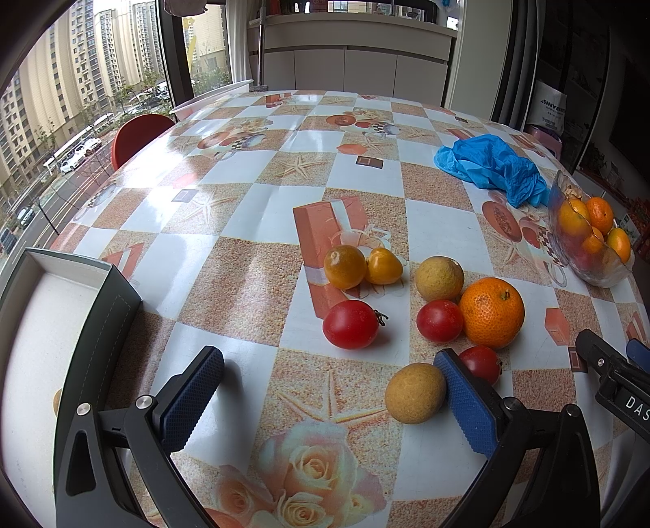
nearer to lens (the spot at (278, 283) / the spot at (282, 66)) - The spot at (278, 283)
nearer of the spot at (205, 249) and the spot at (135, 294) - The spot at (135, 294)
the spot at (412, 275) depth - 14.5 cm
